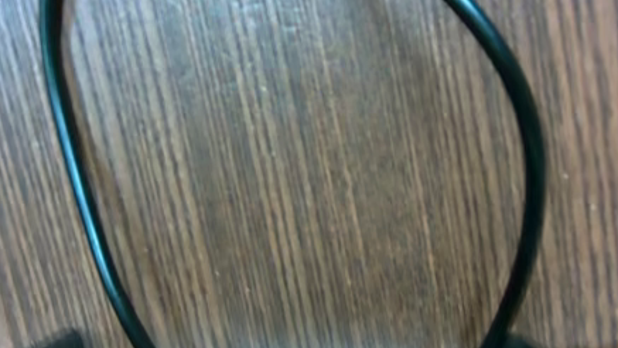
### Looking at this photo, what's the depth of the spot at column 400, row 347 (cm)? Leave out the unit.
10.5

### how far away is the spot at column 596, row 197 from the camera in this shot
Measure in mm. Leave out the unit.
104

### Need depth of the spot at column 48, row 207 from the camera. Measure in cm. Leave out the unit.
9.8

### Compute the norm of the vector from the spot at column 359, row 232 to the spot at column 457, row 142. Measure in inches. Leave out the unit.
1.1

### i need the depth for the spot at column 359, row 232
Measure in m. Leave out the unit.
0.102

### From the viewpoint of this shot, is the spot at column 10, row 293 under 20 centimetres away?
Yes.

